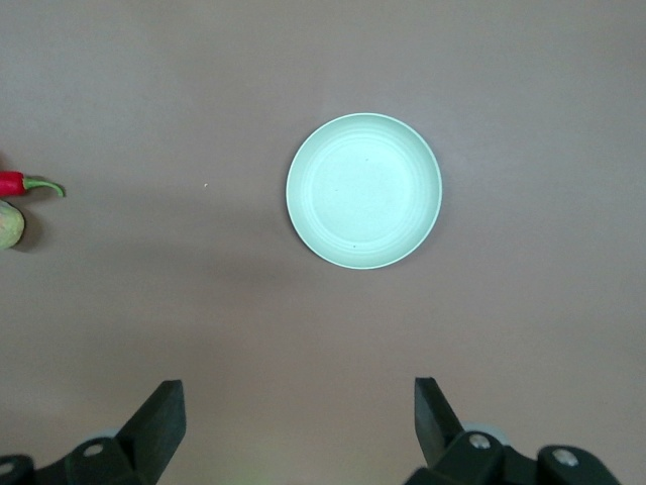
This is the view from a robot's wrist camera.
Input: Along the direction of approach, how far does the plate at pixel (x=364, y=181) lie ahead of the tips in cm? Digits only.
Output: 43.1
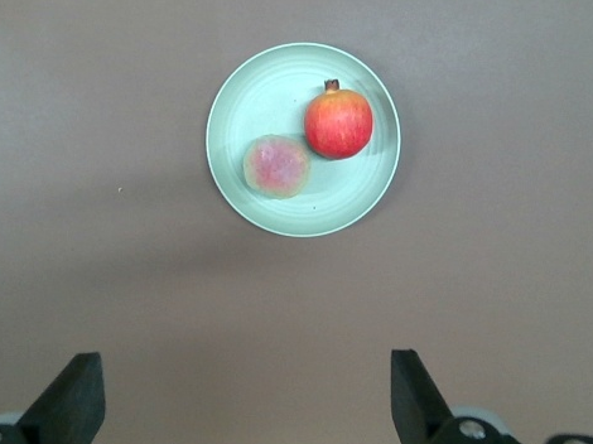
Input: Along the direction of approach, how far does the plate at pixel (x=264, y=99) lie ahead of the tips in cm? Digits only.
Output: 43.2
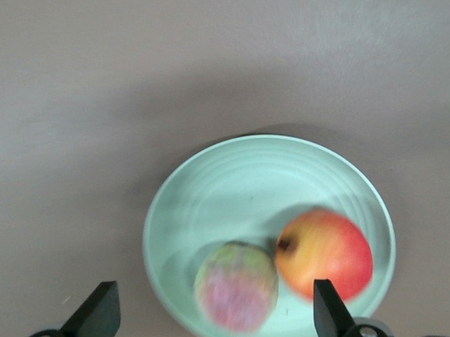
Input: Along the direction of approach, how far does the plate at pixel (x=237, y=191) lie ahead of the tips in cm? Digits only.
Output: 15.4
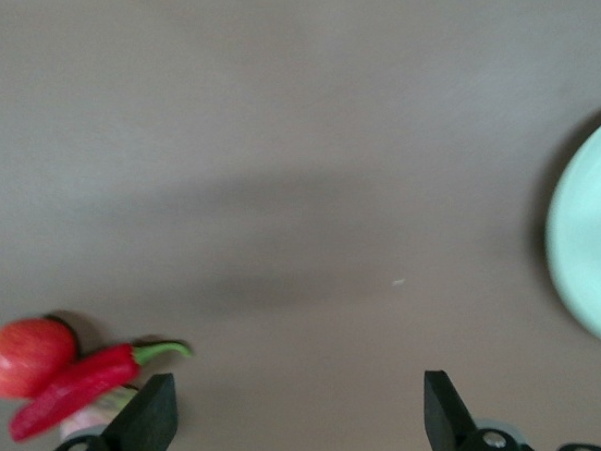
Input: Along the direction of approach, how far does the apple at pixel (x=22, y=356) lie ahead of the tips in cm? Digits only.
Output: 20.8
